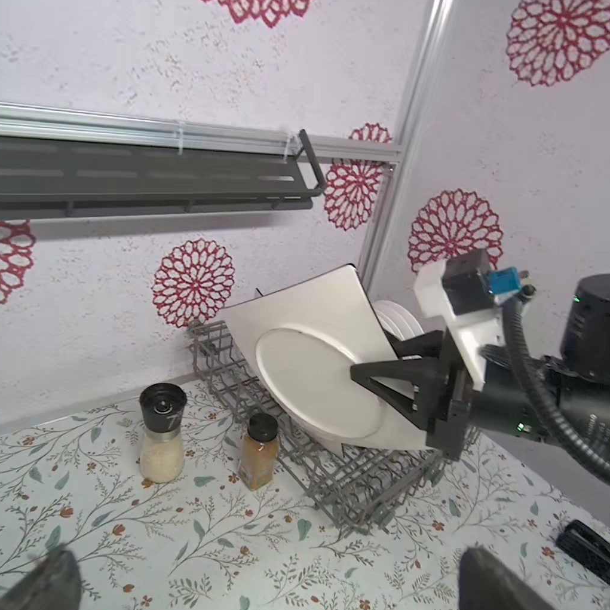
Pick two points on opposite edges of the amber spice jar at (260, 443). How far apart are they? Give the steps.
True size ≈ 11.4 cm
Edges: (250, 489), (267, 412)
Size in pixels = √((267 − 250)² + (489 − 412)²) = 79 px
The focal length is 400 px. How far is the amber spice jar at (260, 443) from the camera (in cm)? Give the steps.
Distance from the camera = focal length × true size ÷ size in pixels = 400 × 11.4 ÷ 79 = 57.7 cm
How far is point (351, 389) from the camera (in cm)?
40.0
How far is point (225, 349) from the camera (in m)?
0.85
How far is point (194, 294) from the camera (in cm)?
76.7
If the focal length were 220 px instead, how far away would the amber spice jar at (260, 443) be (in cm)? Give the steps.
Distance from the camera = focal length × true size ÷ size in pixels = 220 × 11.4 ÷ 79 = 31.7 cm
